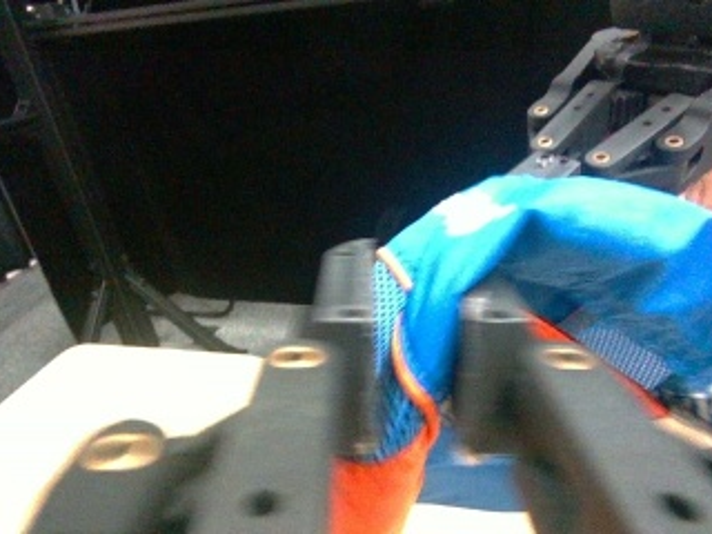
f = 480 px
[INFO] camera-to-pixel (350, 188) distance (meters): 1.3
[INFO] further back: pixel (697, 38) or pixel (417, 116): pixel (417, 116)
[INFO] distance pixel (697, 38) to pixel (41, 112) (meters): 1.4
